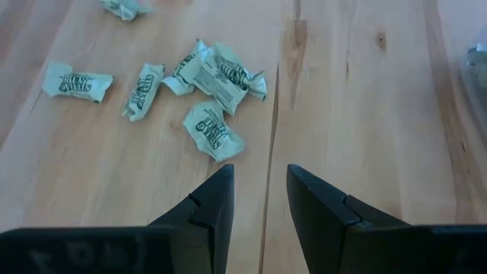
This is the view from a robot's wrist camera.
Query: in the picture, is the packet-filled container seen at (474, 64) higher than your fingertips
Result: Yes.
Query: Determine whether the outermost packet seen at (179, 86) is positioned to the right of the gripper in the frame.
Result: no
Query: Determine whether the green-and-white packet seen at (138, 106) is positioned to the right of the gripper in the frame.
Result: no
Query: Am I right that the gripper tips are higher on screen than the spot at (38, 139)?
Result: No.
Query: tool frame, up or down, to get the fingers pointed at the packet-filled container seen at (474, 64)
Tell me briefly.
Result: Move the gripper up.
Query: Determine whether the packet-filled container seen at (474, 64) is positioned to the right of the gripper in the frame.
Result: yes
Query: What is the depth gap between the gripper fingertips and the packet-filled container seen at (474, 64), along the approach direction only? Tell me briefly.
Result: 3.5 inches from the fingertips.
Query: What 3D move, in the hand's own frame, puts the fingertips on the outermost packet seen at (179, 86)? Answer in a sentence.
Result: You'd move 2.3 inches to the left, 0.9 inches up and 4.0 inches forward.
